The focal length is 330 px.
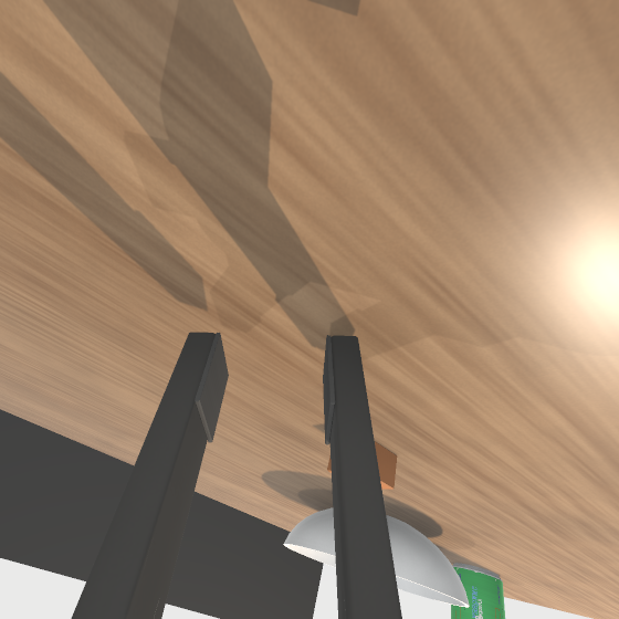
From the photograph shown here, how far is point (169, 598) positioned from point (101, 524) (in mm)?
187

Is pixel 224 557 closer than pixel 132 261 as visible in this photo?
No

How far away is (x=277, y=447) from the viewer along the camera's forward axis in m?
0.224

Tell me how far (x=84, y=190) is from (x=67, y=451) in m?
0.686

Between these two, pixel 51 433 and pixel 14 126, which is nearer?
pixel 14 126

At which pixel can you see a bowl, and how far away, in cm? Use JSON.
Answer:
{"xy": [407, 556], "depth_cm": 24.2}

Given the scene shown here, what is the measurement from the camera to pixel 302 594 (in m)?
0.741

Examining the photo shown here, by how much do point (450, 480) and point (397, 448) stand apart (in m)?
0.043

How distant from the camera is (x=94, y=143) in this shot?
7.7 cm

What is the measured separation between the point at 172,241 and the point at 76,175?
0.028 m

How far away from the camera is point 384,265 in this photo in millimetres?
81

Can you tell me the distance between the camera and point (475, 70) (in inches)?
1.92

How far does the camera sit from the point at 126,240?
0.101 meters

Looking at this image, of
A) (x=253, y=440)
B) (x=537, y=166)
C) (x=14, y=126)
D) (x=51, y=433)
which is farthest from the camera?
(x=51, y=433)

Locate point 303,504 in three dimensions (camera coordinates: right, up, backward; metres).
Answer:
(-0.007, -0.219, -0.366)

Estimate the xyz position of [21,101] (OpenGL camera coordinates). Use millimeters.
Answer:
(-65, 47, -74)

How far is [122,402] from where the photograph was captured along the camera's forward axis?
0.816ft

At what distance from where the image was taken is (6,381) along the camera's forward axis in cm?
30.6
